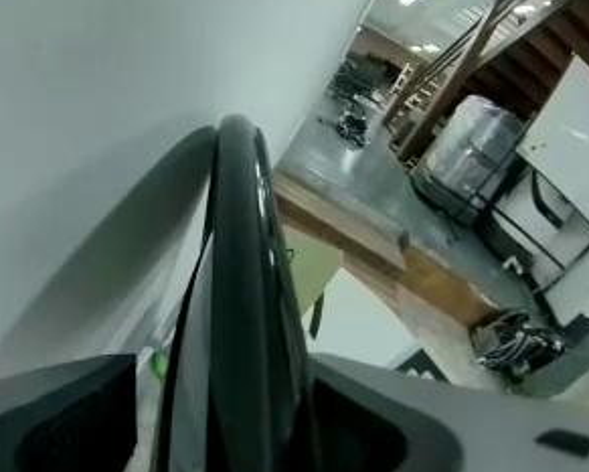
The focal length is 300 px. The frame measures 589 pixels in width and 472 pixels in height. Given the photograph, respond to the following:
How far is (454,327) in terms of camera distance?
2209mm

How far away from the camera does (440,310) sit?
7.383ft

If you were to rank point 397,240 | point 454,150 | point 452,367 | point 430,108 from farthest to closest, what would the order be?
point 430,108
point 454,150
point 397,240
point 452,367

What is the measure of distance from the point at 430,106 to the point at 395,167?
92.5cm

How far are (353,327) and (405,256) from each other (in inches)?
53.65

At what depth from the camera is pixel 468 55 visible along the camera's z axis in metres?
3.103

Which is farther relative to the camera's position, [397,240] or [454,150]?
[454,150]

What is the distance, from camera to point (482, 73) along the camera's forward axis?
9.994 ft

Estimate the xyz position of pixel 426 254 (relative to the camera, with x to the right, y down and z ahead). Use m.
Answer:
(0.888, 0.129, 2.095)

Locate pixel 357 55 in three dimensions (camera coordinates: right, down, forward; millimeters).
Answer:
(1290, -3260, 5213)

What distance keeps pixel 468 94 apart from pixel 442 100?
0.309 m

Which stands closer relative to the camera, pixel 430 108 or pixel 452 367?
pixel 452 367

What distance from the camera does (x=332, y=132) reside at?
3.210 meters

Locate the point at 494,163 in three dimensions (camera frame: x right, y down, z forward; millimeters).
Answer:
(1830, -605, 2625)

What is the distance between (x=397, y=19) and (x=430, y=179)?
14.035ft

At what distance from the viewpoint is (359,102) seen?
18.292 ft

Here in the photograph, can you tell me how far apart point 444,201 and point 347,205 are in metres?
1.288

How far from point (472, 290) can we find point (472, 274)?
184mm

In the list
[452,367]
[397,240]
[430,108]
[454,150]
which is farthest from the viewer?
[430,108]

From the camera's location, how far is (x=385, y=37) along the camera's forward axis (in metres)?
5.125

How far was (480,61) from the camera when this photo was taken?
3.010m

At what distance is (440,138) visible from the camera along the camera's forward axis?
305.4 centimetres

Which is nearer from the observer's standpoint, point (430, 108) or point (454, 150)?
point (454, 150)
